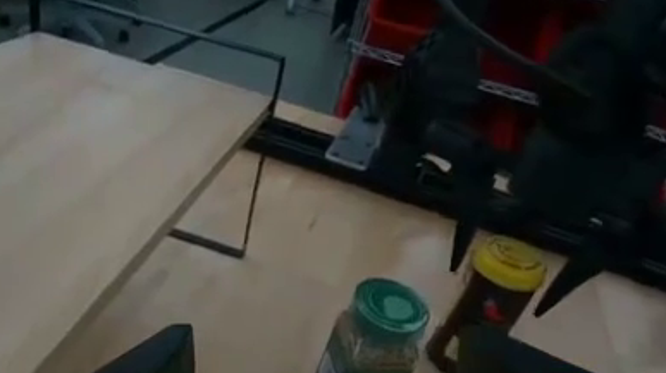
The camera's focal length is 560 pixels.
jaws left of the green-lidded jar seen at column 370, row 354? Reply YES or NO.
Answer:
YES.
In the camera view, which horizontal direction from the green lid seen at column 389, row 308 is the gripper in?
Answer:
Left.
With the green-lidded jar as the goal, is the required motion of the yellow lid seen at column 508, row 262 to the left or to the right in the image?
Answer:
Left.
